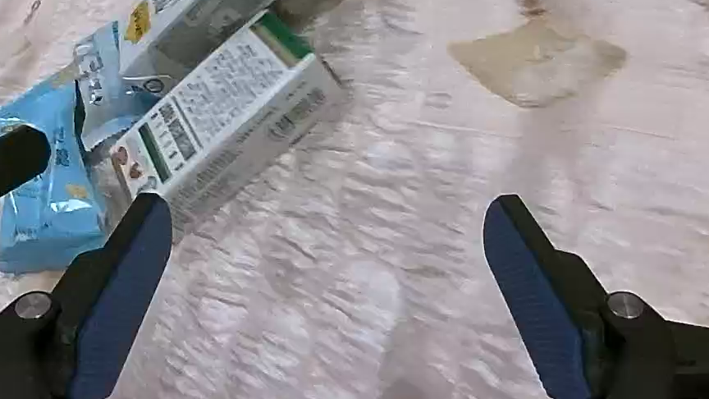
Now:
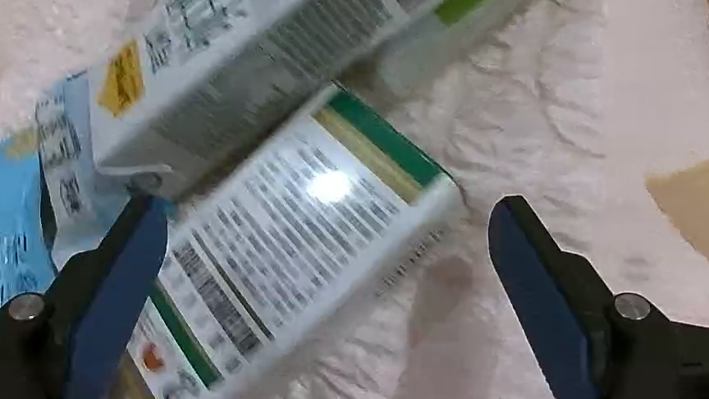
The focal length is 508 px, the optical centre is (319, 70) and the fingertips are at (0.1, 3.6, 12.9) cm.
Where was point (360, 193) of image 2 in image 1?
[266, 67]
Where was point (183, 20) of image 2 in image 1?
out of view
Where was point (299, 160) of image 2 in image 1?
[237, 51]
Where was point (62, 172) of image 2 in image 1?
[90, 80]
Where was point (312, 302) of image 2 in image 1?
[229, 126]
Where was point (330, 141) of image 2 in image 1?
[255, 40]
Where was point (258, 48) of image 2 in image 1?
out of view
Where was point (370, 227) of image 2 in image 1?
[266, 78]
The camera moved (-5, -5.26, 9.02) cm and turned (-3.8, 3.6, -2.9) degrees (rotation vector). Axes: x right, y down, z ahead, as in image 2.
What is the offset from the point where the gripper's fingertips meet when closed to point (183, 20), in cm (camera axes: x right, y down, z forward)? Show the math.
Match in image 1: out of view, so can't triangulate
Depth ≈ 14.7 cm
Right of the camera ≈ -4.1 cm
Down from the camera ≈ -1.5 cm
From the fingertips = (right, down, depth) - fingertips = (-4.1, -1.5, 14.7) - (0.1, 3.6, 12.9) = (-4.2, -5.1, 1.8) cm
Is that point where the fingertips would close? no
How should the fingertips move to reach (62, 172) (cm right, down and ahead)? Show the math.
Match in image 1: (90, 80)
Lens distortion: too large to triangulate
Depth ≈ 15.2 cm
Right of the camera ≈ -8.6 cm
Down from the camera ≈ 3.4 cm
From the fingertips = (right, down, depth) - fingertips = (-8.6, 3.4, 15.2) - (0.1, 3.6, 12.9) = (-8.7, -0.2, 2.3) cm
Is that point where the fingertips would close? no
